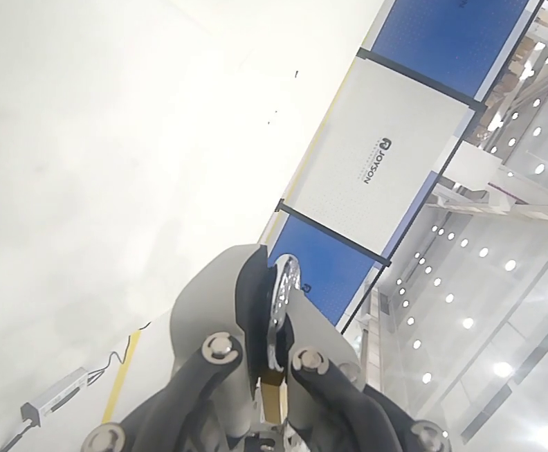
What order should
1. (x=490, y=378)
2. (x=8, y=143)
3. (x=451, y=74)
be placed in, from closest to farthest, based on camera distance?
(x=8, y=143) < (x=451, y=74) < (x=490, y=378)

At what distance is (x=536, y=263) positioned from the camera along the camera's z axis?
5.529 m

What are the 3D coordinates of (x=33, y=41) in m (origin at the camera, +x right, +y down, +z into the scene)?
(-0.094, -0.072, 0.136)

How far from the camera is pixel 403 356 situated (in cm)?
693.7

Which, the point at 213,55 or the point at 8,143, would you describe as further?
the point at 213,55

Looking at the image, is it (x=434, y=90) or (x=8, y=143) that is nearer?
(x=8, y=143)

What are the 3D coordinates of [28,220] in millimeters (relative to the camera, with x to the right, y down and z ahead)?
(-128, -3, 171)

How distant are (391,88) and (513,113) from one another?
6404mm

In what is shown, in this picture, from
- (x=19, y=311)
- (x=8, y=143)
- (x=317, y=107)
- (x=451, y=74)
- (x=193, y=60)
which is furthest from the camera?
(x=451, y=74)

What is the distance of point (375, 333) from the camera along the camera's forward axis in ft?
23.615

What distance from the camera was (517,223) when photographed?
6.317 m

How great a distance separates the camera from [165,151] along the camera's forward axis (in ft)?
0.829

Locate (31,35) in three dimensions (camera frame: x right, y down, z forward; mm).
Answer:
(-93, -73, 134)

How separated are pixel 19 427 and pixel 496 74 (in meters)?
3.596

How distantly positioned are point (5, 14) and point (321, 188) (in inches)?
119.40

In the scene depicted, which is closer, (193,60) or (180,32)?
(180,32)

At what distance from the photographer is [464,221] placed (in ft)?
23.633

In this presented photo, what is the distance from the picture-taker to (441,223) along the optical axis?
734.8 cm

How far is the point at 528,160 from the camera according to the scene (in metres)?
6.426

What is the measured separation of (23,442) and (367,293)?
271.0cm

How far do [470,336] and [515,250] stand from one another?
181.7cm

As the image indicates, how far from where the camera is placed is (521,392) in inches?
176.34

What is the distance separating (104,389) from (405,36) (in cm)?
327.1
